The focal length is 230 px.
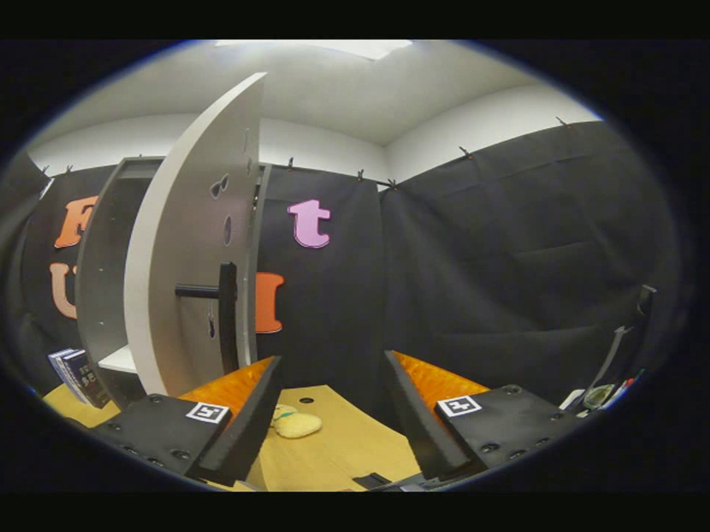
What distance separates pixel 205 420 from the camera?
57mm

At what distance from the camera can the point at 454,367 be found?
94.4cm

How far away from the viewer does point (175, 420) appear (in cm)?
4.9

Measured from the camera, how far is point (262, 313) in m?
0.927

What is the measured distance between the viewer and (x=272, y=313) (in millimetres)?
949

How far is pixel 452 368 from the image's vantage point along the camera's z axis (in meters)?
0.950

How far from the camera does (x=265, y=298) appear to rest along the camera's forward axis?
937 mm

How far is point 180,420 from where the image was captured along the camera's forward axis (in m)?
0.051

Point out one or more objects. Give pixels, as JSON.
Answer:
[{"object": "white shelf", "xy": [120, 360]}, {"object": "cabinet", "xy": [105, 273]}, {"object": "light wooden desk", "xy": [338, 451]}, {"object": "dark bar handle", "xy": [223, 310]}]
